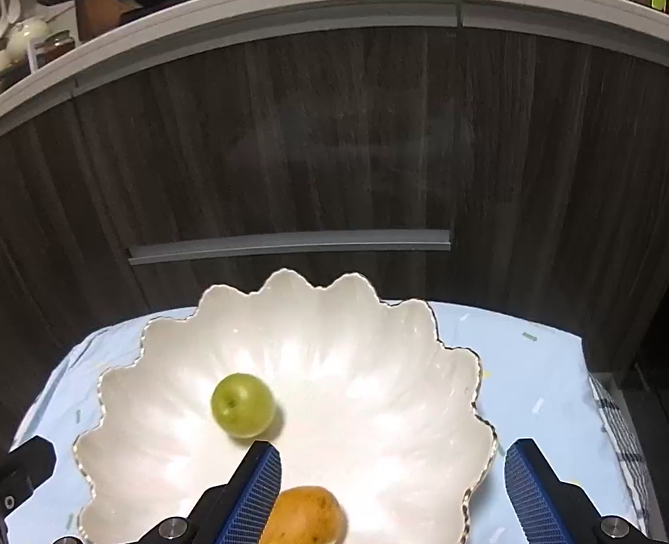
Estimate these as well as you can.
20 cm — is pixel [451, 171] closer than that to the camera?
nope

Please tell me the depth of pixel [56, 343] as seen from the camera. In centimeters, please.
89.9 cm

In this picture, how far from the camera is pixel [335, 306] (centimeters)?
33.3 cm

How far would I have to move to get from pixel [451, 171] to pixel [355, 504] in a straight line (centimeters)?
45.5 cm

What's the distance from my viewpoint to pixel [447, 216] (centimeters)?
58.9 cm

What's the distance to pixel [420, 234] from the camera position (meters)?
0.615 m

